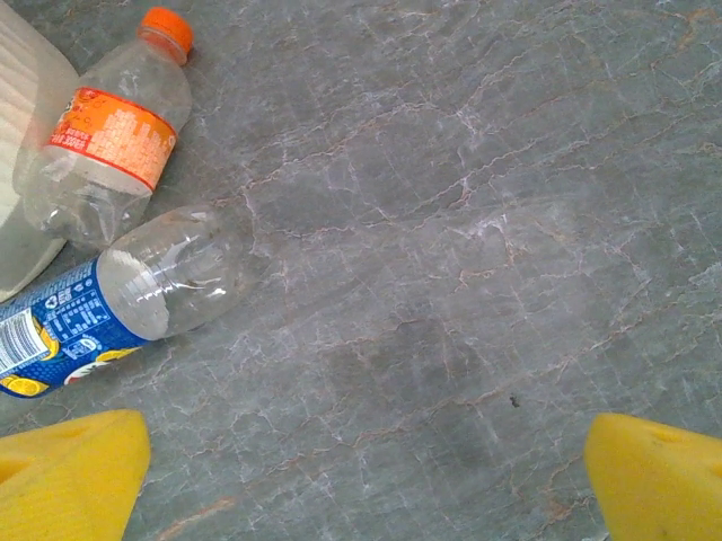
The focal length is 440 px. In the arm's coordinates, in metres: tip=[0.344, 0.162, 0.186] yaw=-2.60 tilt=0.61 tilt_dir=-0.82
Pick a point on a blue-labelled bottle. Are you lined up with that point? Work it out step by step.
Blue-labelled bottle: at (135, 293)
Spot straight below the gripper: (407, 367)
Gap right in the image ≈ -0.138 m
Gap up in the image ≈ 0.040 m
Image right, in the arm's axes = (cos(yaw), sin(yaw)) = (cos(-2.60), sin(-2.60)) = (-0.857, -0.516)
Image up, in the arm's axes = (-sin(yaw), cos(yaw)) = (0.516, -0.857)
Move = gap right × image right + gap up × image up = -0.138 × (-0.857, -0.516) + 0.040 × (0.516, -0.857) = (0.139, 0.037) m
Target = tip + move = (0.344, 0.162) + (0.139, 0.037) = (0.483, 0.199) m
Distance to move = √(0.139² + 0.037²) = 0.144 m
Lined up (within 0.02 m)? 0.144 ≥ 0.02, so no
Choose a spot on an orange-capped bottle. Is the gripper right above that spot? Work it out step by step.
Orange-capped bottle: at (113, 141)
Spot straight below the gripper: (407, 367)
Gap right in the image ≈ -0.160 m
Gap up in the image ≈ 0.126 m
Image right, in the arm's axes = (cos(yaw), sin(yaw)) = (cos(-2.60), sin(-2.60)) = (-0.857, -0.516)
Image up, in the arm's axes = (-sin(yaw), cos(yaw)) = (0.516, -0.857)
Move = gap right × image right + gap up × image up = -0.160 × (-0.857, -0.516) + 0.126 × (0.516, -0.857) = (0.202, -0.025) m
Target = tip + move = (0.344, 0.162) + (0.202, -0.025) = (0.546, 0.137) m
Distance to move = √(0.202² + (-0.025)²) = 0.204 m
Lined up (within 0.02 m)? 0.204 ≥ 0.02, so no
